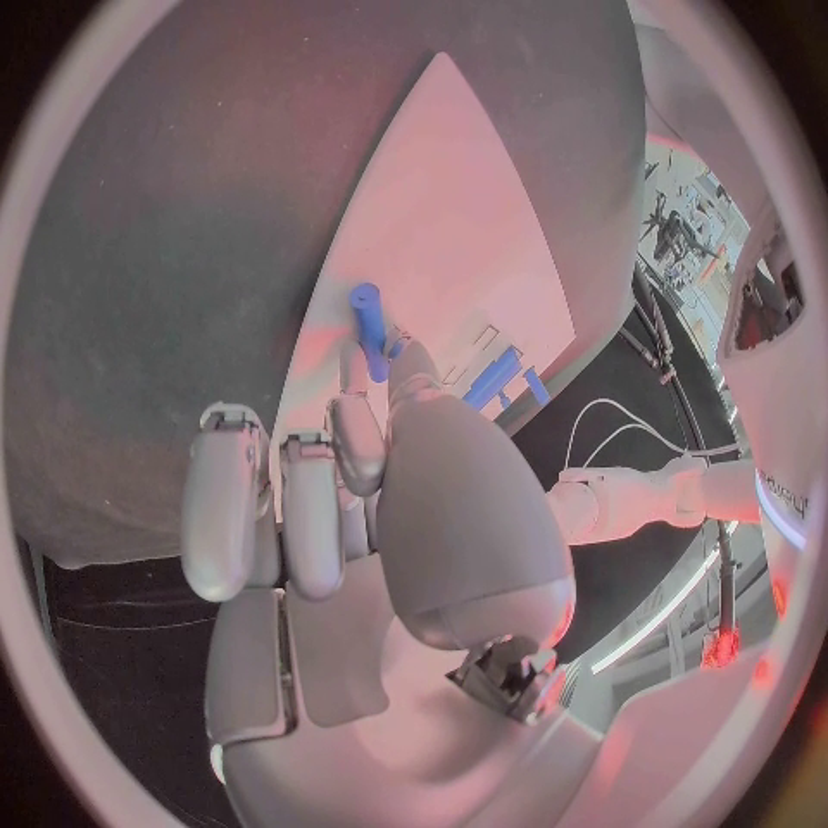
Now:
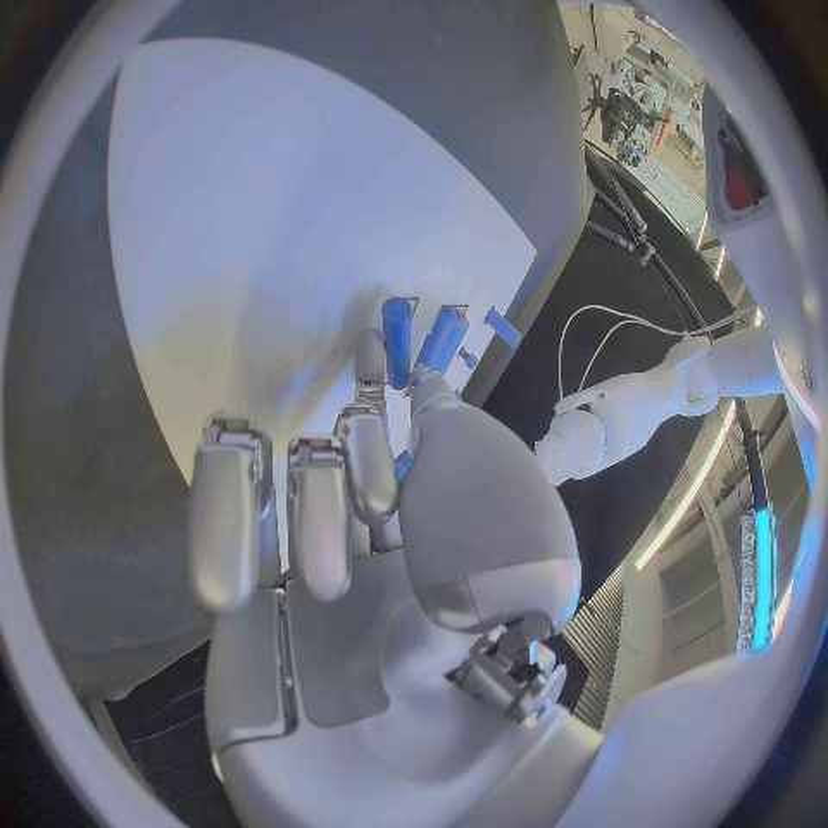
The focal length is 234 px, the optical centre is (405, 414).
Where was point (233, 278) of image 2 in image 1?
[418, 254]
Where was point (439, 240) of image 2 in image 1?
[520, 298]
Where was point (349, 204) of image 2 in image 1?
[488, 251]
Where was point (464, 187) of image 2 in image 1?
[546, 269]
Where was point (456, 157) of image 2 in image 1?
[548, 248]
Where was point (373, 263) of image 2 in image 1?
[483, 294]
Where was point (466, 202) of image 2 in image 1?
[544, 279]
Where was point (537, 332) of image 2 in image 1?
[555, 407]
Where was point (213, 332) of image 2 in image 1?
[388, 278]
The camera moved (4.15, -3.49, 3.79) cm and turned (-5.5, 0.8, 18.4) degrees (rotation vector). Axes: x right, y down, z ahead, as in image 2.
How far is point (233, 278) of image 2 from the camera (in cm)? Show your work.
Same point in image 1: (418, 254)
Lens distortion: too large to triangulate
Depth: about 6.2 cm
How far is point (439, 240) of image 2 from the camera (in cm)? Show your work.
Same point in image 1: (520, 298)
Lens distortion: too large to triangulate
Depth: about 12.8 cm
